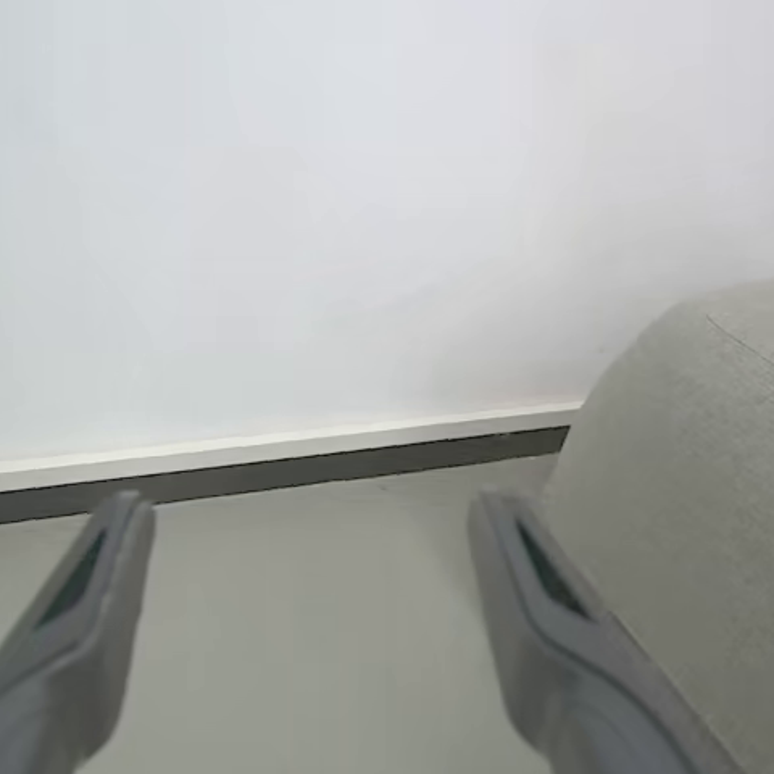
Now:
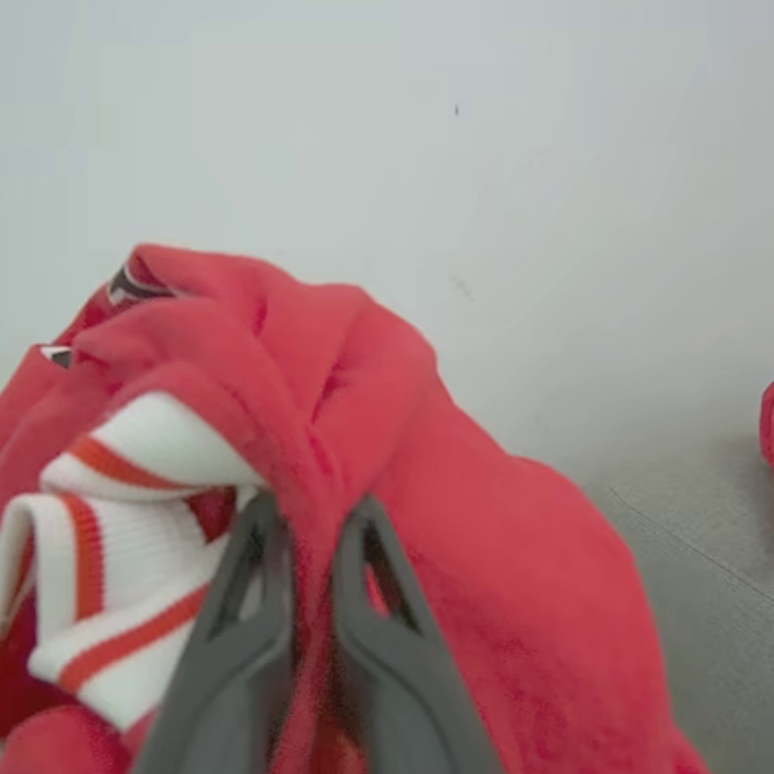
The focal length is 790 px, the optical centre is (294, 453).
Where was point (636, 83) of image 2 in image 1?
out of view
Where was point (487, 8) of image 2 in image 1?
out of view
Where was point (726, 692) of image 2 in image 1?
out of view
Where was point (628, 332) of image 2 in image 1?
[729, 174]
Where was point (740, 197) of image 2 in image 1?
out of view
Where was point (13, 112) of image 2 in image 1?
out of view
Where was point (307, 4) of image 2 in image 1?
out of view
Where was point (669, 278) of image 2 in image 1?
out of view
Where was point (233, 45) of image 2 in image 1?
out of view
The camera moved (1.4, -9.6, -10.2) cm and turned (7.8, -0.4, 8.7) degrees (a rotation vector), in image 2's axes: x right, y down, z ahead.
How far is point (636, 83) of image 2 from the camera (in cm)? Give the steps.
Same point in image 1: out of view, so can't triangulate
Estimated depth: about 77.2 cm
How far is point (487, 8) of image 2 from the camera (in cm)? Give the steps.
Same point in image 1: out of view, so can't triangulate
Estimated depth: about 68.1 cm
